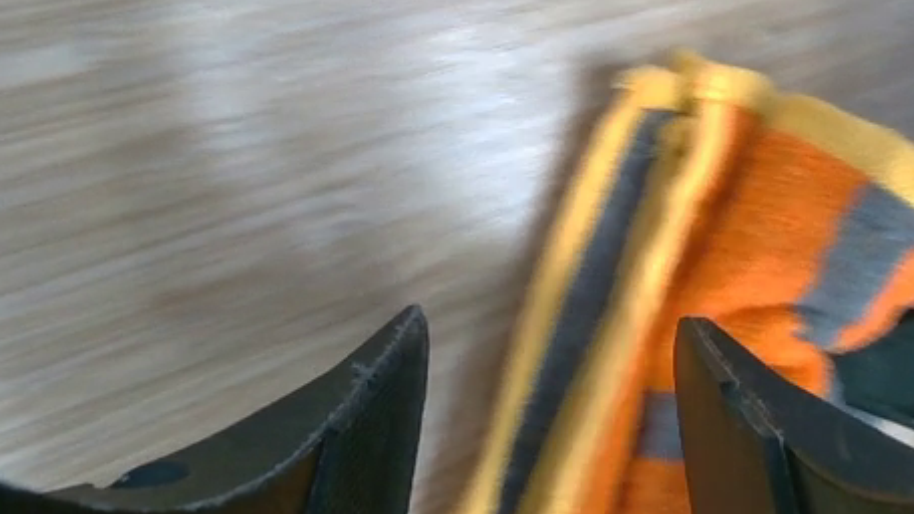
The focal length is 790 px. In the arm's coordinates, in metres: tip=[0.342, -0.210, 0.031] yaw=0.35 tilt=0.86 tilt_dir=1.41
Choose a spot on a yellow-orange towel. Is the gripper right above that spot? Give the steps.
Yellow-orange towel: at (758, 209)
Spot straight below the gripper: (511, 304)
Offset right in the picture ≈ 0.039 m
Offset up in the picture ≈ 0.021 m
Picture right, in the arm's axes = (cos(yaw), sin(yaw)) = (cos(0.35), sin(0.35)) = (0.939, 0.343)
Picture up, in the arm's axes = (-sin(yaw), cos(yaw)) = (-0.343, 0.939)
Move = offset right × picture right + offset up × picture up = 0.039 × (0.939, 0.343) + 0.021 × (-0.343, 0.939) = (0.029, 0.033) m
Target = tip + move = (0.342, -0.210) + (0.029, 0.033) = (0.371, -0.177) m
Distance to move = √(0.029² + 0.033²) = 0.044 m
Lined up (within 0.02 m)? 0.044 ≥ 0.02, so no
